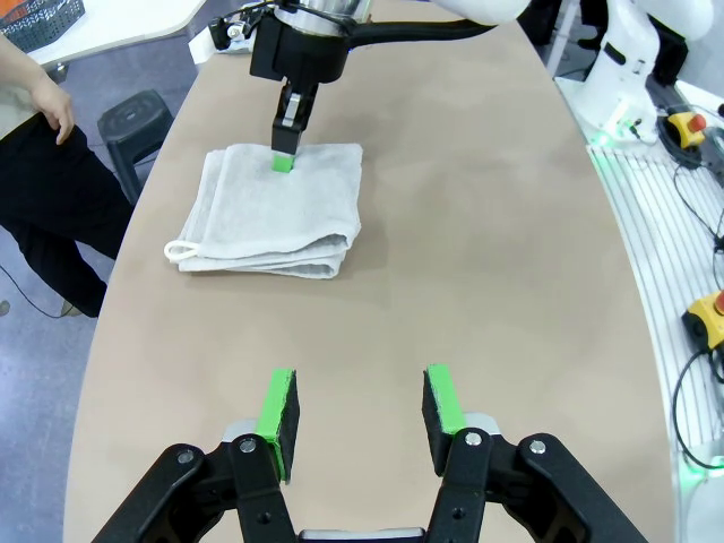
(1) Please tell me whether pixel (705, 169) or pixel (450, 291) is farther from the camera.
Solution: Pixel (705, 169)
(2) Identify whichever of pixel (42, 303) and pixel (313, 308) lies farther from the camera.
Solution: Pixel (42, 303)
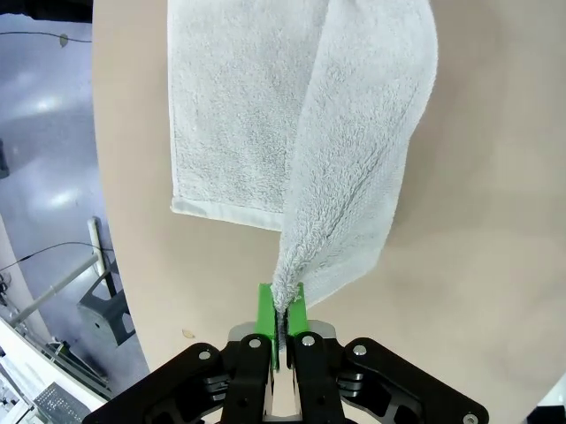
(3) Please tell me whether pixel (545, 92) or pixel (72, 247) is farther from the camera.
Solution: Pixel (72, 247)
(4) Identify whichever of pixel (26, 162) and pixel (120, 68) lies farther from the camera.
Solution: Pixel (26, 162)
